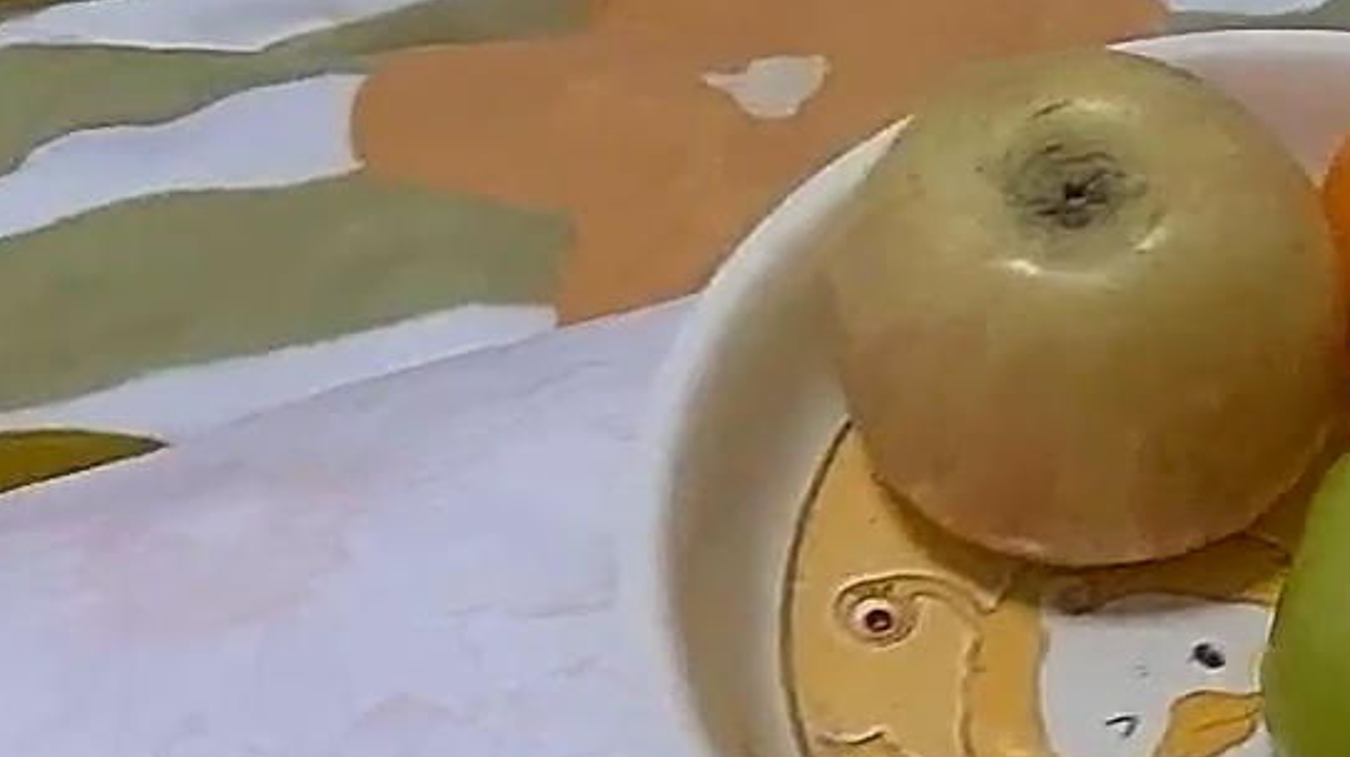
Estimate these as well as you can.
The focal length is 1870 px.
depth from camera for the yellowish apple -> Roughly 0.234 m
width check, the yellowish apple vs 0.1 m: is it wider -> No
